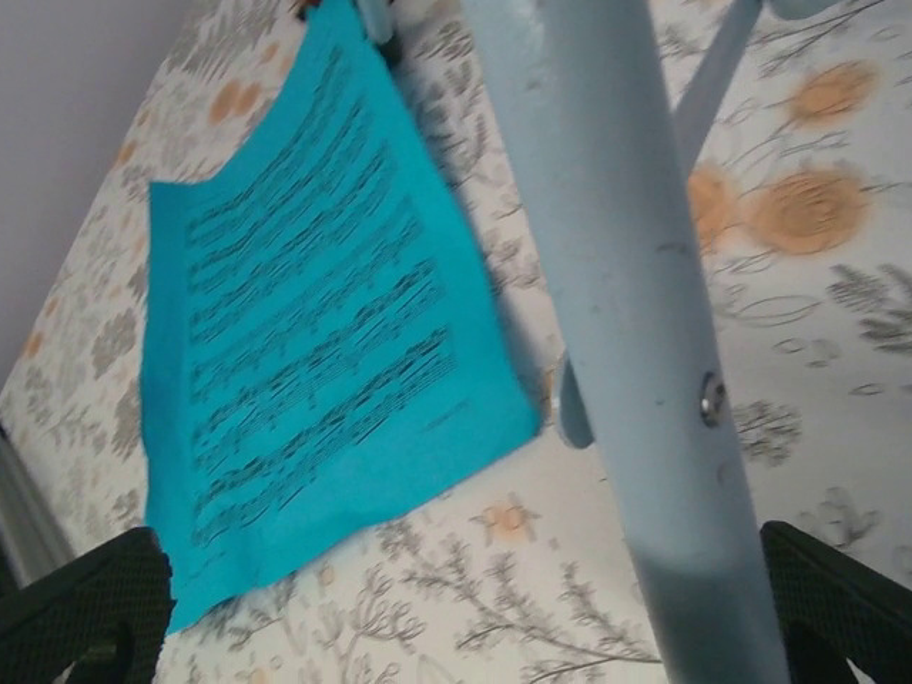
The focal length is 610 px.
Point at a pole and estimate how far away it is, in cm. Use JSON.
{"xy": [567, 50], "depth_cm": 4.8}
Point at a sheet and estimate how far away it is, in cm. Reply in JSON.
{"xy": [334, 398], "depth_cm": 26.8}
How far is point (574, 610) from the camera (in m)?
0.177
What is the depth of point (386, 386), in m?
0.248
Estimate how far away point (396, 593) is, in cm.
21.9
